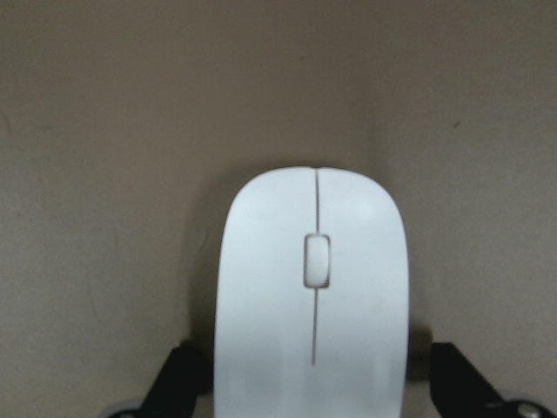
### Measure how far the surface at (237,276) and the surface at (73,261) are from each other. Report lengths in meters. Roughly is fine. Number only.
0.06

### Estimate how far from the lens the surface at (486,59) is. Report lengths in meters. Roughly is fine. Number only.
0.13

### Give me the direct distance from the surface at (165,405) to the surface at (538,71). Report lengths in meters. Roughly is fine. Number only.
0.16

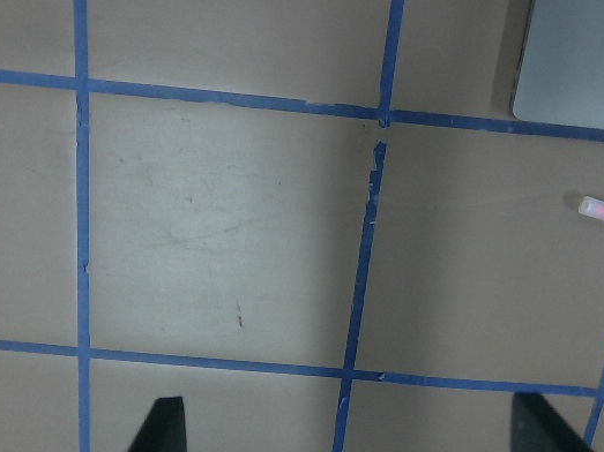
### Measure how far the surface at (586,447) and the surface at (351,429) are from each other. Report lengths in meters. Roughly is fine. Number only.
0.43

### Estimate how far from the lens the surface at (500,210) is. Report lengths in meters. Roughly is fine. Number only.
0.45

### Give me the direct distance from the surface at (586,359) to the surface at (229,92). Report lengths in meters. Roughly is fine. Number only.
0.40

